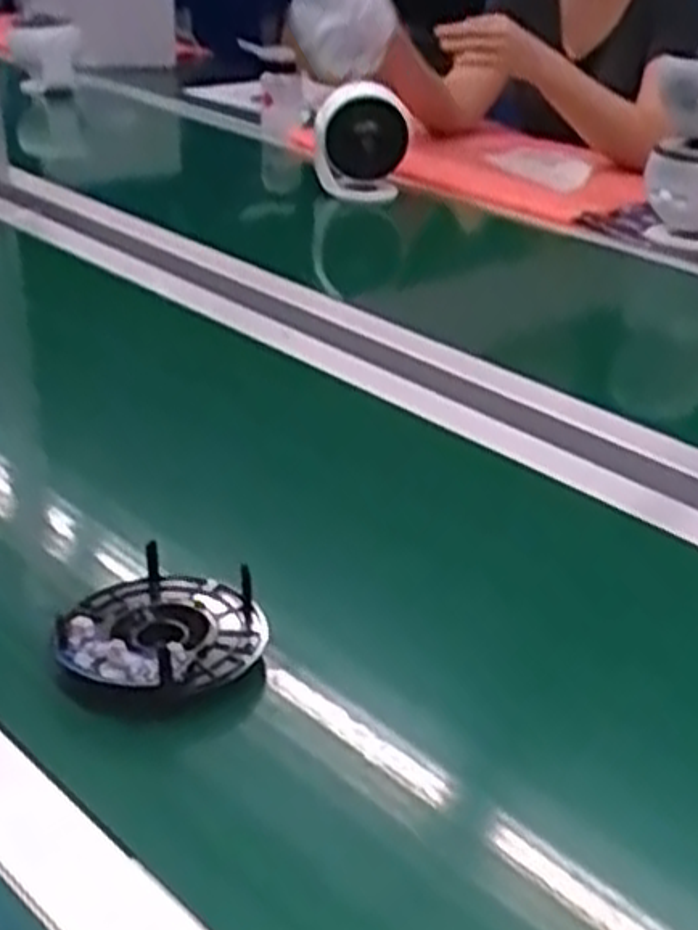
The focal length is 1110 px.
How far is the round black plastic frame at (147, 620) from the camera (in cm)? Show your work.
Endpoints: (54, 625), (269, 625)
Physical size ~ 10.8 cm
Size in the image = 269 - 54 = 215 px
Distance from the camera = focal length * physical size / size in the image = 1110 * 10.8 / 215 = 55.8 cm
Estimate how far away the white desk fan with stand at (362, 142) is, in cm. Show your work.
Endpoints: (362, 80), (362, 203)
Physical size ~ 14.3 cm
Size in the image = 203 - 80 = 123 px
Distance from the camera = focal length * physical size / size in the image = 1110 * 14.3 / 123 = 129.0 cm
